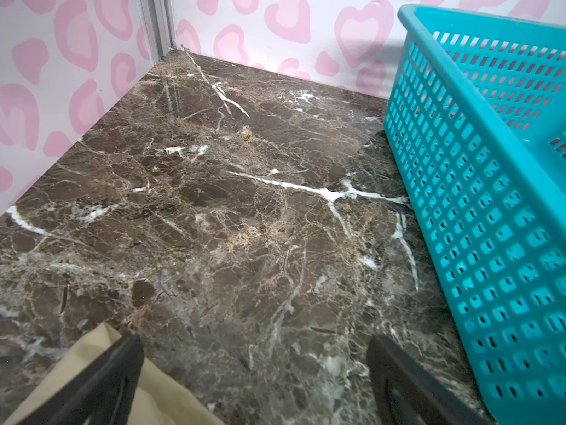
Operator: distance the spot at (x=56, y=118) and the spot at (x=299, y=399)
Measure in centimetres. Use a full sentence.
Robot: The direct distance between the spot at (x=56, y=118) and the spot at (x=299, y=399) works out to 34.9 cm.
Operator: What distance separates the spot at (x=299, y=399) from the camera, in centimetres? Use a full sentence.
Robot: The spot at (x=299, y=399) lies at roughly 14.3 cm from the camera.
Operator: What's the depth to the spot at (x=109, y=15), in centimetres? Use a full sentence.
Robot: Looking through the camera, the spot at (x=109, y=15) is about 27.8 cm away.
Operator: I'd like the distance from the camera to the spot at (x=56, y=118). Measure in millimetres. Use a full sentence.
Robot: Relative to the camera, the spot at (x=56, y=118) sits at a depth of 240 mm.
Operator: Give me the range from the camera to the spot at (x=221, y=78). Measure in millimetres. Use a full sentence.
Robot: The spot at (x=221, y=78) has a depth from the camera of 324 mm.
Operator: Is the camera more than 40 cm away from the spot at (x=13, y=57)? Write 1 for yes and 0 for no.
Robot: 0
